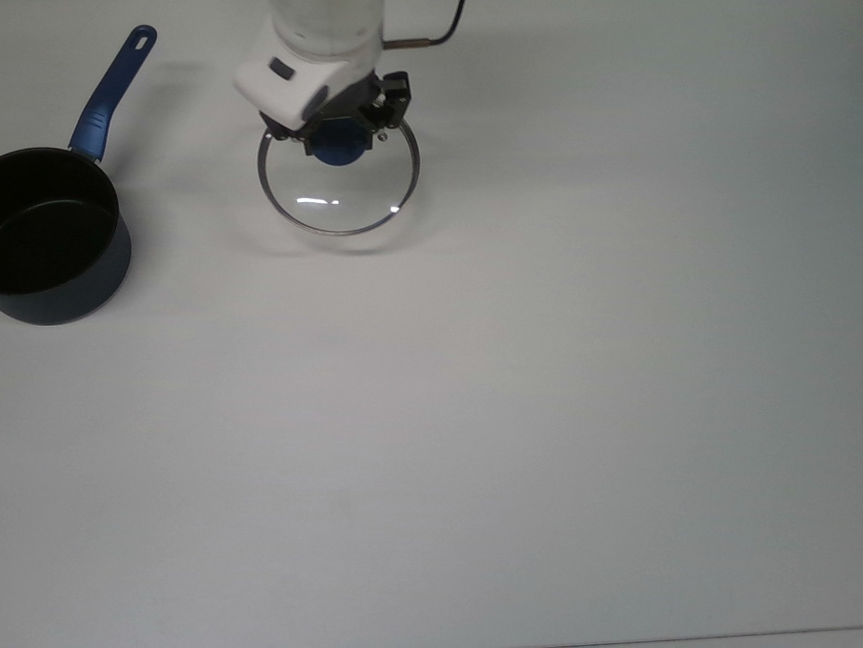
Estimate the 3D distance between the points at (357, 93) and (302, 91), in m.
0.082
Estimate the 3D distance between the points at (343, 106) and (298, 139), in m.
0.108
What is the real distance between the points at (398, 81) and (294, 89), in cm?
15.5
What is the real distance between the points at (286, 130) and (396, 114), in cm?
10.7
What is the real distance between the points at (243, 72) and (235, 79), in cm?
0.8
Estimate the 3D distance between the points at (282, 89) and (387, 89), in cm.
14.8
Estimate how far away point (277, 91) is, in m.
0.653
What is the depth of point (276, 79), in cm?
65.4
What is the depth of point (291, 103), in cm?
65.2
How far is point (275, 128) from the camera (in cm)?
79.8
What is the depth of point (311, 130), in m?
0.800
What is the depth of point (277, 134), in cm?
81.2
